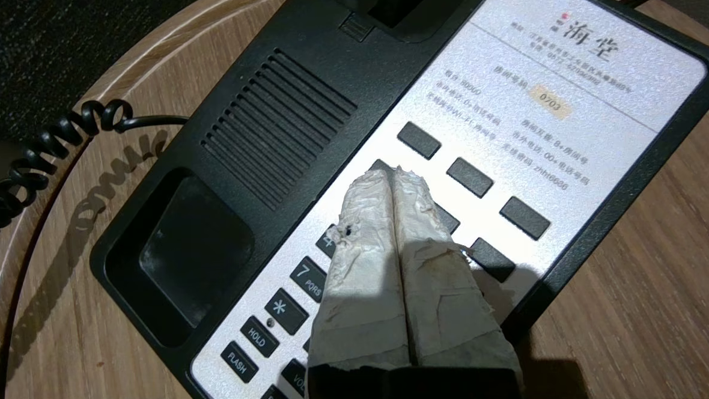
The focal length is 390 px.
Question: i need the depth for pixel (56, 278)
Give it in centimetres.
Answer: 20.5 centimetres.

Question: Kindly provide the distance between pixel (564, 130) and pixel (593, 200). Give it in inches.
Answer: 1.0 inches.

